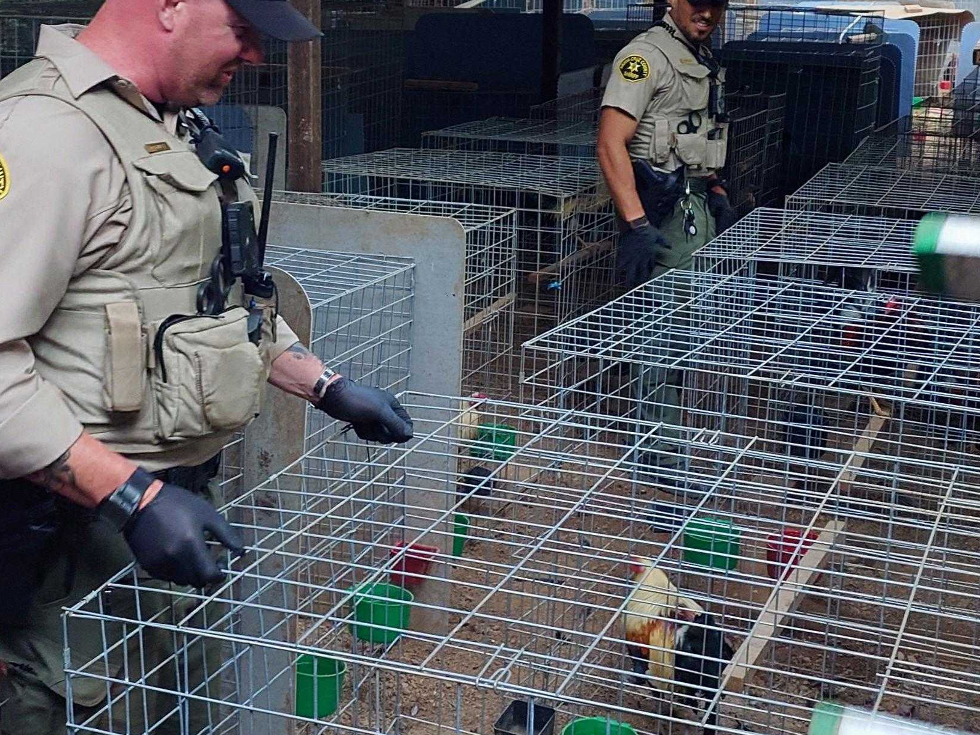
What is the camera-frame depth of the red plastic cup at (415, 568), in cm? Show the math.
Opposite edges: (416, 543), (406, 589)
Real size parallel to the image plane ~ 13.1 cm
Apparent size = sqrt((416 - 406)**2 + (589 - 543)**2) = 47 px
Focal length ~ 1490 px
Depth = focal length * real size / apparent size = 1490 * 13.1 / 47 = 415.3 cm
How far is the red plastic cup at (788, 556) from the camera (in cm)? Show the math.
Opposite edges: (768, 577), (815, 530)
Real size parallel to the image plane ~ 17.1 cm
Apparent size = sqrt((815 - 768)**2 + (577 - 530)**2) = 66 px
Depth = focal length * real size / apparent size = 1490 * 17.1 / 66 = 386.0 cm
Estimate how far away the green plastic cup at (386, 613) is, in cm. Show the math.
Opposite edges: (382, 582), (382, 644)
Real size parallel to the image plane ~ 15.4 cm
Apparent size = 644 - 582 = 62 px
Depth = focal length * real size / apparent size = 1490 * 15.4 / 62 = 370.1 cm
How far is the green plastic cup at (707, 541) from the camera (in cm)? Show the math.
Opposite edges: (682, 544), (739, 544)
Real size parallel to the image plane ~ 13.9 cm
Apparent size = 739 - 682 = 57 px
Depth = focal length * real size / apparent size = 1490 * 13.9 / 57 = 363.4 cm
